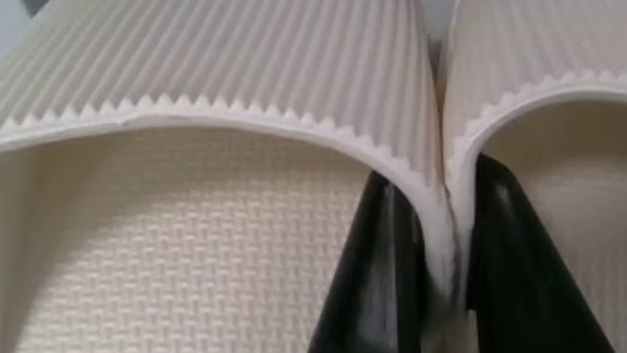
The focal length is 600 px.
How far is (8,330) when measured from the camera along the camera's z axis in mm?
138

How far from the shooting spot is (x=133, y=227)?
132 millimetres

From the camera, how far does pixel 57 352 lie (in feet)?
0.439

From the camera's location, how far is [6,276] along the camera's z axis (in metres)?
0.140

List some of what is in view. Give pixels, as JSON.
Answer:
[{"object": "white slippers", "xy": [219, 151]}]

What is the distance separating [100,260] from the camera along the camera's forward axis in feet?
0.453

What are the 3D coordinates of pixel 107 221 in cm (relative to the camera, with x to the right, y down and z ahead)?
(-4.4, 1.0, 13.6)

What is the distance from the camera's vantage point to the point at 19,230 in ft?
0.460

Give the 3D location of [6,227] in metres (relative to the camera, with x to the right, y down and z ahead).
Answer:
(-0.064, 0.011, 0.137)

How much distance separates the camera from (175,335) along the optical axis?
124 mm

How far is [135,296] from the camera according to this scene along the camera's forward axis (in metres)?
0.132
